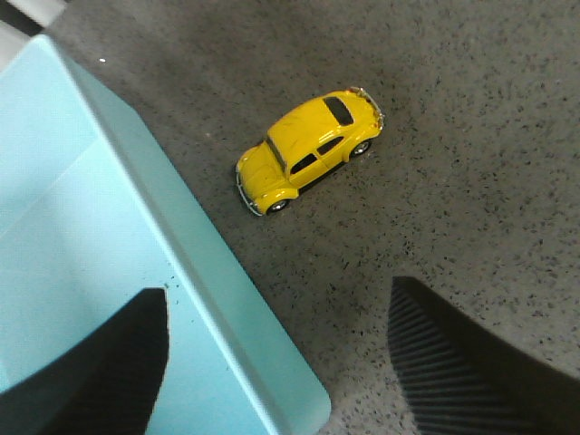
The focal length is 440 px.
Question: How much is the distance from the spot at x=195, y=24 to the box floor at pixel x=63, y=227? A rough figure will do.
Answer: 8 inches.

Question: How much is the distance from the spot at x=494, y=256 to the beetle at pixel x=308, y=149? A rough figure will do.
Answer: 5 inches.

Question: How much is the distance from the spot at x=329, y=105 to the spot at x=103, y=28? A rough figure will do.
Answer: 11 inches.

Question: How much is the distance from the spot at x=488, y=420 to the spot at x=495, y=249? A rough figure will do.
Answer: 8 inches.

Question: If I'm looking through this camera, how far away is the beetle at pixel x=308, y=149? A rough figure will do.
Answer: 11 inches.

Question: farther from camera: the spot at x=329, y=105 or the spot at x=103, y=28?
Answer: The spot at x=103, y=28.

